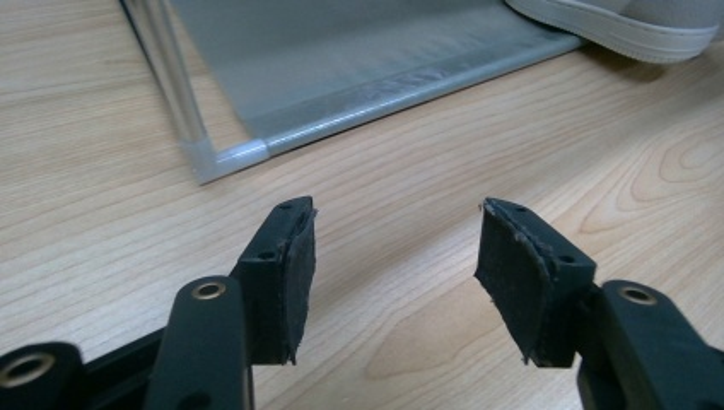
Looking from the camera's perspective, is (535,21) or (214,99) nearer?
(214,99)

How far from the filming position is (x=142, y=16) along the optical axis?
0.119 m

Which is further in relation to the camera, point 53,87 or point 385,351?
point 53,87

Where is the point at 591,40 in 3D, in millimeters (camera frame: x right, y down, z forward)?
(173, -124, 277)

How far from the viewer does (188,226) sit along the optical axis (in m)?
0.162

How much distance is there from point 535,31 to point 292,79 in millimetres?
205

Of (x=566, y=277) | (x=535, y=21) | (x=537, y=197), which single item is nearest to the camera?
(x=566, y=277)

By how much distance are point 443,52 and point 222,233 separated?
0.196 metres

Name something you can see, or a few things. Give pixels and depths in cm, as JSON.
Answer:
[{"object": "shoe sole", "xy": [615, 26], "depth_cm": 25.9}]

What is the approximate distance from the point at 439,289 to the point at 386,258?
0.026 meters

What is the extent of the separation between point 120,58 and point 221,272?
0.521 feet

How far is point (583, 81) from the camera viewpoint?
0.264 meters

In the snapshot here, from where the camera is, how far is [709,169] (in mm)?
224

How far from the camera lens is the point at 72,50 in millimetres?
220

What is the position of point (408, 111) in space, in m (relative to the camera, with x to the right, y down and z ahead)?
(0.028, -0.056, 0.221)

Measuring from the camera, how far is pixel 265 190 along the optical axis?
0.582 ft

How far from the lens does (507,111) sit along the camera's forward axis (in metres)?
0.233

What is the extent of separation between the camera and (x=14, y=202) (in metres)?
0.160
